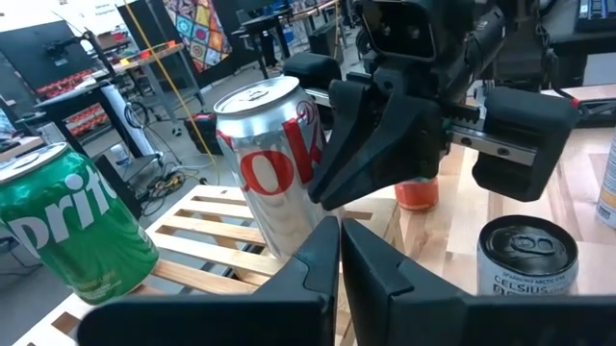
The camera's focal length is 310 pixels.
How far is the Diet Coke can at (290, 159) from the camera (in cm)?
18.7
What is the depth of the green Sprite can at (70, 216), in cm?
21.8
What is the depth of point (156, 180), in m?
2.963
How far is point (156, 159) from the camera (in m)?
3.228
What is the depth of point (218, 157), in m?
3.055
